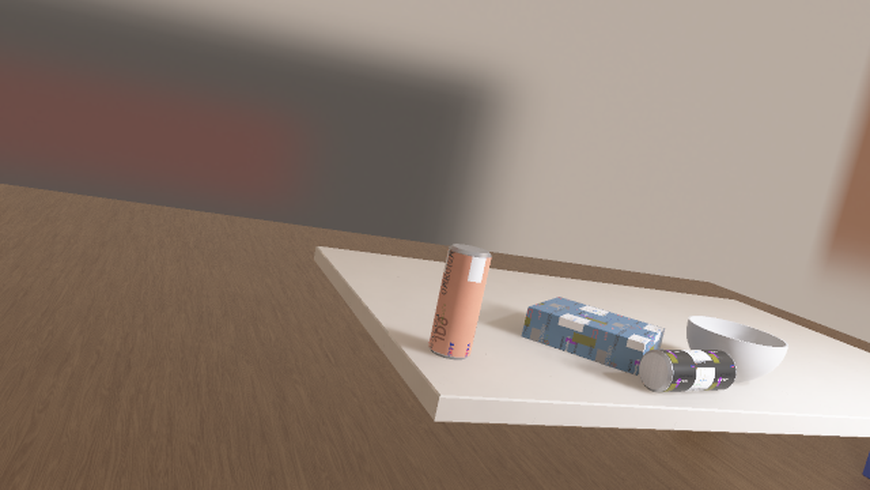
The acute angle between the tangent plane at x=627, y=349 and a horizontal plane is 90 degrees.
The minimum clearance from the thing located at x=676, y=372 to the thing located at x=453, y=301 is 21.9 centimeters.
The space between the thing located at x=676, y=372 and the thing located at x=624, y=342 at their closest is 1.9 centimeters.
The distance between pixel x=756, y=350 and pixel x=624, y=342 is 18.0 centimeters.
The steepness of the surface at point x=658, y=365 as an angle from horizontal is 89 degrees.
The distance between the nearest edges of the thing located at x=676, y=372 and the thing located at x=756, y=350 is 1.2 centimeters.
